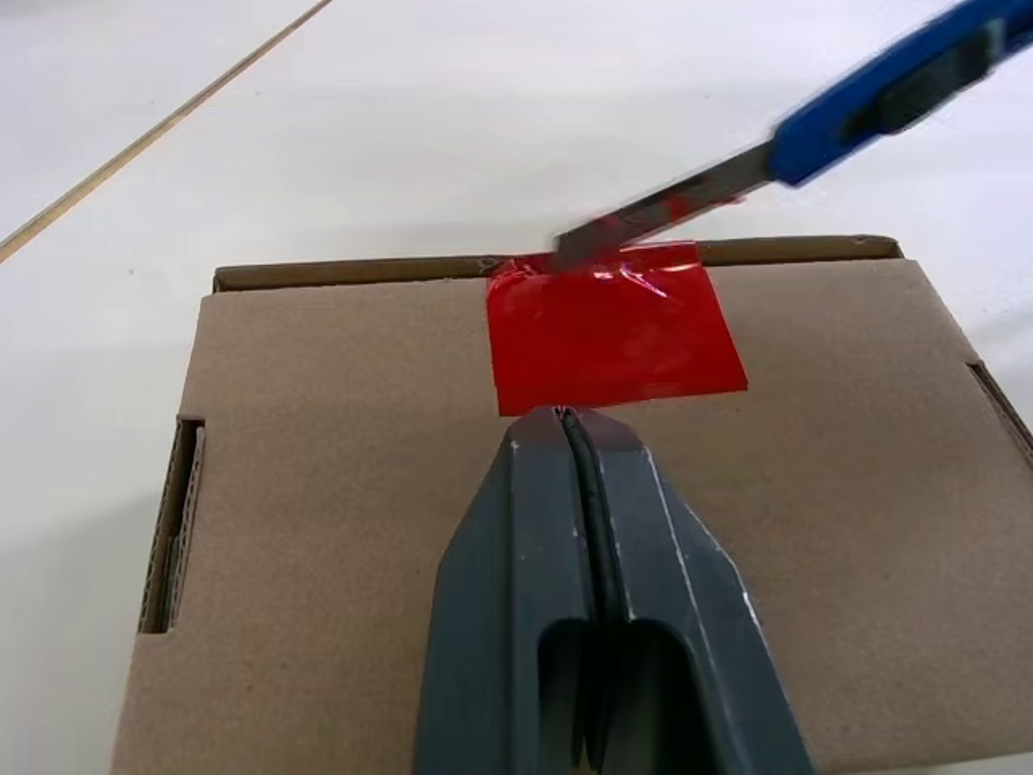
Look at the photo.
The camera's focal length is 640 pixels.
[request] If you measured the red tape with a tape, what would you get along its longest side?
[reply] 1.8 inches.
